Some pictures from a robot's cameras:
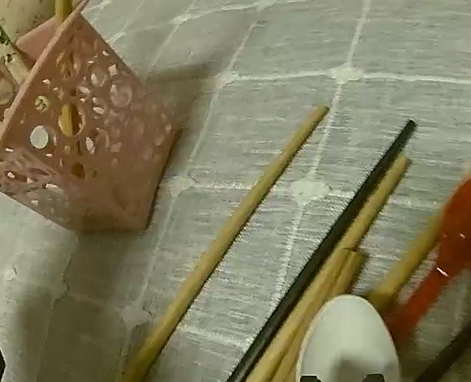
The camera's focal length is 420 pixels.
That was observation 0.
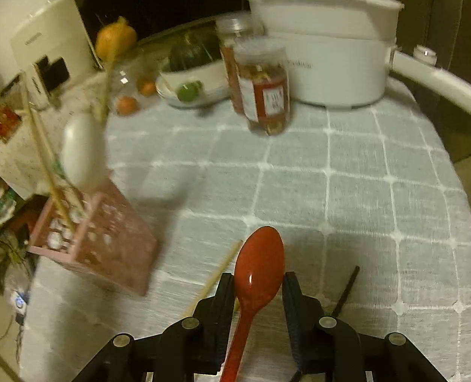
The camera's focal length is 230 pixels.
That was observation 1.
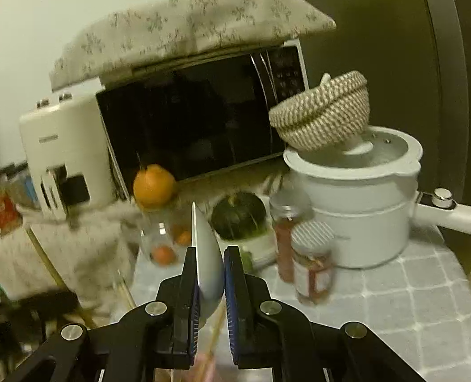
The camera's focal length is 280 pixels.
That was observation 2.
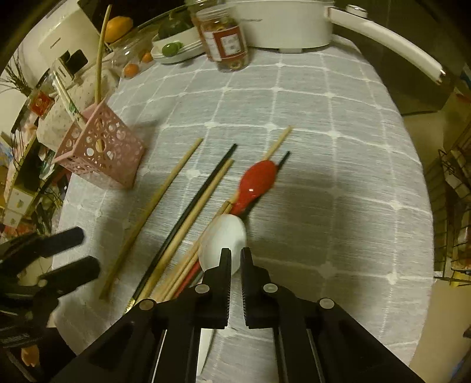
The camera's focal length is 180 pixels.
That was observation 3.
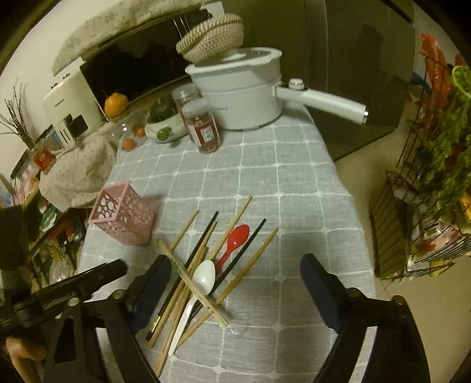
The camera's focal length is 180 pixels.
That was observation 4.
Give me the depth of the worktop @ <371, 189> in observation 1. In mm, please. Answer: 212
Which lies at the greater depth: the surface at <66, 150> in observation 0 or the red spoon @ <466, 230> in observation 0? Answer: surface at <66, 150> in observation 0
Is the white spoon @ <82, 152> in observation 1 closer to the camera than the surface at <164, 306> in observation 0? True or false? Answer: true
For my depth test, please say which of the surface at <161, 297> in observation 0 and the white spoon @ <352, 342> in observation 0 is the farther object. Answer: surface at <161, 297> in observation 0
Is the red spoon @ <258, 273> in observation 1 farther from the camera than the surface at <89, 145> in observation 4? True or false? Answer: false
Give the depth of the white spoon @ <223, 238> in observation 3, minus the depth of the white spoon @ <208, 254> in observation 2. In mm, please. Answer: 34
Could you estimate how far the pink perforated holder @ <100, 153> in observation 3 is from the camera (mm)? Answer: 145
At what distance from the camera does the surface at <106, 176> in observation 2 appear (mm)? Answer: 633
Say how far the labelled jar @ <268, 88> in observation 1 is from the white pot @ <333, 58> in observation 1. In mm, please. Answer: 98
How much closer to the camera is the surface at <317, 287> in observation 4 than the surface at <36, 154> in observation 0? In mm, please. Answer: 75
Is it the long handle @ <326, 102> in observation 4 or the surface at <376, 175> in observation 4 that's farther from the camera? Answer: surface at <376, 175> in observation 4
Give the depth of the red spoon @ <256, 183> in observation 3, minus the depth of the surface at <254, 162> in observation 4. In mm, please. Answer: -199
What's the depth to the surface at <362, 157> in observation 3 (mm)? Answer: 151
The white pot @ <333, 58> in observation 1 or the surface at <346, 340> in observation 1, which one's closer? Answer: surface at <346, 340> in observation 1
